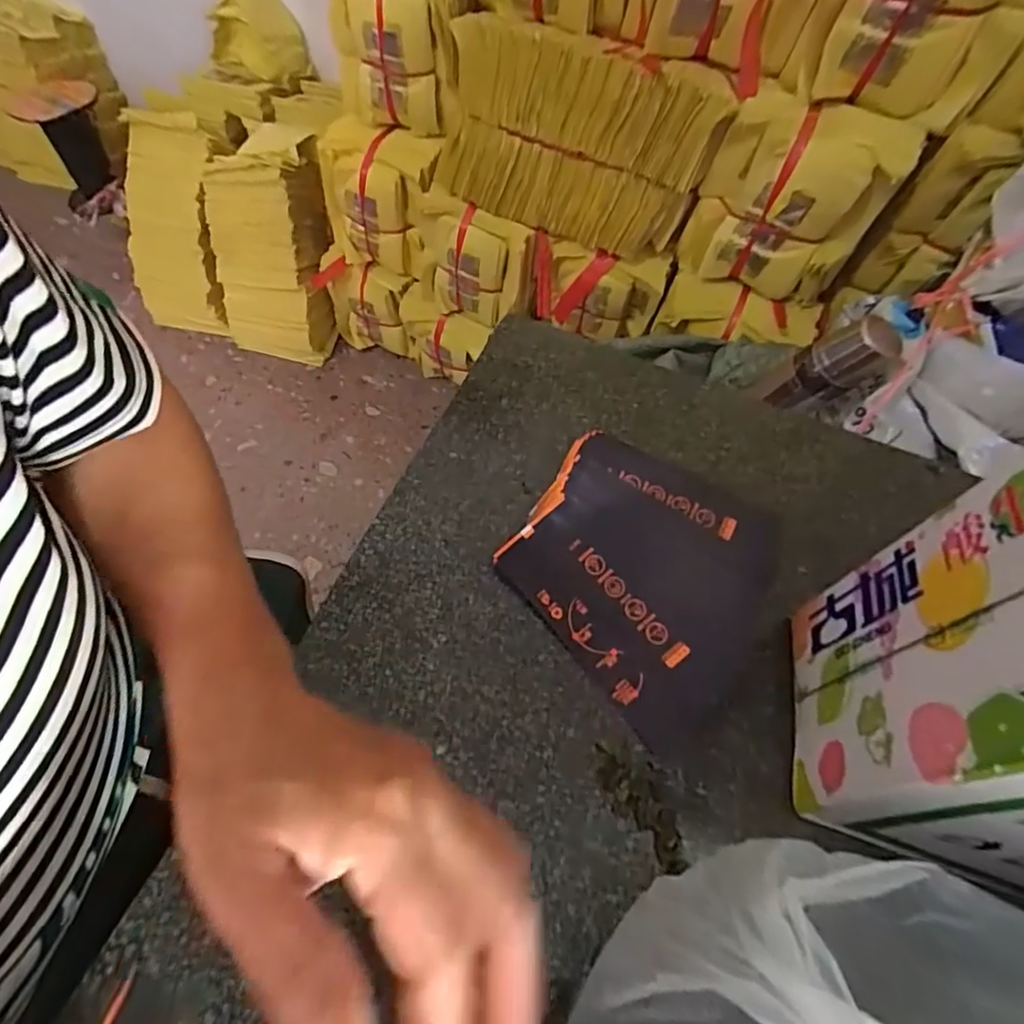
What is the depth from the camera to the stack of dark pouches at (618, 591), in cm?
32.9
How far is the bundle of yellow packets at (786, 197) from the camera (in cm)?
79.8
